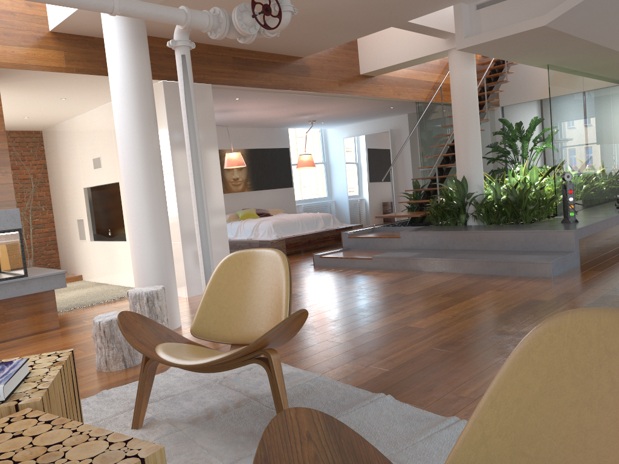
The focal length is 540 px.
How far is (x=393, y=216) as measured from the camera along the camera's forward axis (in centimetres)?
753

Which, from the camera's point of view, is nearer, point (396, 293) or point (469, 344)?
point (469, 344)

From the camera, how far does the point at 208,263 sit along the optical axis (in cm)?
400

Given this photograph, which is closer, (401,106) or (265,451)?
(265,451)

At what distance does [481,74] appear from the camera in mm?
10184

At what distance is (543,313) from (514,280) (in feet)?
4.09

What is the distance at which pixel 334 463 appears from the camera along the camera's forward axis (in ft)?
3.85

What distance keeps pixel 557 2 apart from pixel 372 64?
306 centimetres

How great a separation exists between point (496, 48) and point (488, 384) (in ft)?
13.2

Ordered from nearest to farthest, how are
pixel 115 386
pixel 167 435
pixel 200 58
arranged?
pixel 167 435 < pixel 115 386 < pixel 200 58

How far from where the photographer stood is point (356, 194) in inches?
476

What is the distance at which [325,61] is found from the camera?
23.6ft

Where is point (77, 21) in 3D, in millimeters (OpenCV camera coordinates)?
(-1968, -1788, 4550)

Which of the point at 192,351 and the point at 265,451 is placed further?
the point at 192,351

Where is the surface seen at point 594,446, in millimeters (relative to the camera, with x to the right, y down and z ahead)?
(530, 399, 997)

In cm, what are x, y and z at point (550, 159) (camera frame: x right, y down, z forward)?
(459, -138, 1022)

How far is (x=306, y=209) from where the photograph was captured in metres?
12.0

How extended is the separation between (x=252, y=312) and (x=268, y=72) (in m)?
4.42

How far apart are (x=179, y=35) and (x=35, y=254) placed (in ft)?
18.2

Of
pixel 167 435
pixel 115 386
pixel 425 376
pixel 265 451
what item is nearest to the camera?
pixel 265 451

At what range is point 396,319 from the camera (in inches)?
157

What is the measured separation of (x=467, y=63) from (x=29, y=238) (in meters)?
6.60

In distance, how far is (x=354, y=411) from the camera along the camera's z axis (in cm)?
243
